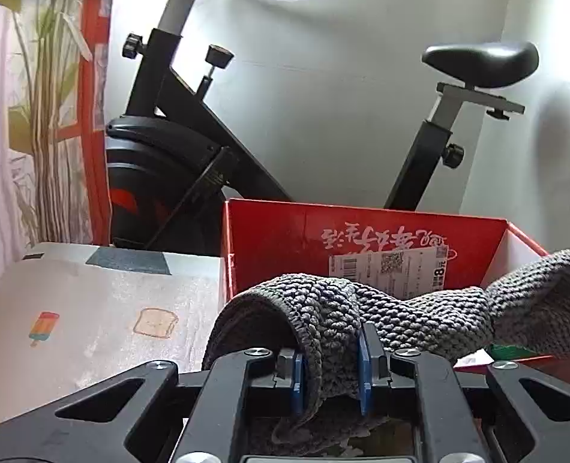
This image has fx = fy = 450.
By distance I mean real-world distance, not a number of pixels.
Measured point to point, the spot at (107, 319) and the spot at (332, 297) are 13 inches apart.
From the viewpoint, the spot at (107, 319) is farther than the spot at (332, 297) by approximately 11 inches.
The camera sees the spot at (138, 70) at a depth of 30 inches.
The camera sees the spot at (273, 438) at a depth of 5 inches.
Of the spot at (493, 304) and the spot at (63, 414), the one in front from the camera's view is the spot at (63, 414).
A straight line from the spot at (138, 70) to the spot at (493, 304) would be 31 inches long.
